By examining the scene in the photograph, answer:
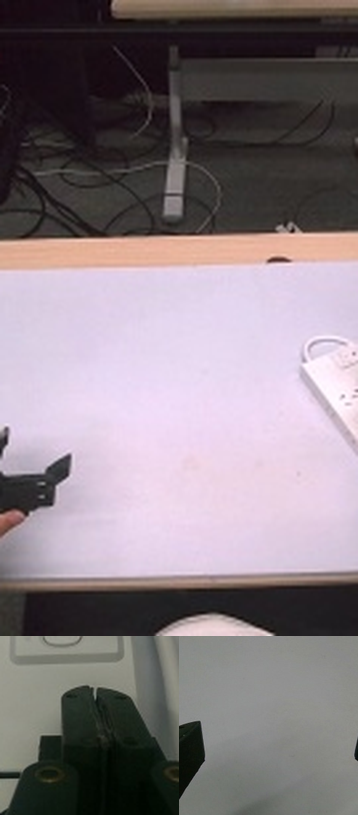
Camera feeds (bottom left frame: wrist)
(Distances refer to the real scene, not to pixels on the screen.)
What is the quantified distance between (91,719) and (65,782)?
2.0cm

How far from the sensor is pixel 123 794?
0.251 ft

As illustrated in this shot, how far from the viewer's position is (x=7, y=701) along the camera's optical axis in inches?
4.62

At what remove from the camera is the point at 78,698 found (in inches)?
3.65

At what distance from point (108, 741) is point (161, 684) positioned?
0.076 m

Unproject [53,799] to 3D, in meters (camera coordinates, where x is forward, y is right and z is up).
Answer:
(0.066, -0.007, -0.013)

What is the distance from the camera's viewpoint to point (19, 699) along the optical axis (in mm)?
118

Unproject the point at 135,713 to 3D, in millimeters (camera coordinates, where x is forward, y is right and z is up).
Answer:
(88, 11, 3)

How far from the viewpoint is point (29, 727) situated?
11.5cm

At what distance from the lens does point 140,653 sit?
152 millimetres

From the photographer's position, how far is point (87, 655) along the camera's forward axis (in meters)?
0.122

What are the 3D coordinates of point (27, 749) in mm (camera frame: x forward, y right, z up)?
(113, -20, -7)

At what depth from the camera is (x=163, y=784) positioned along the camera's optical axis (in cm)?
7.1

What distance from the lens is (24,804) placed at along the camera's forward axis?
0.211 feet
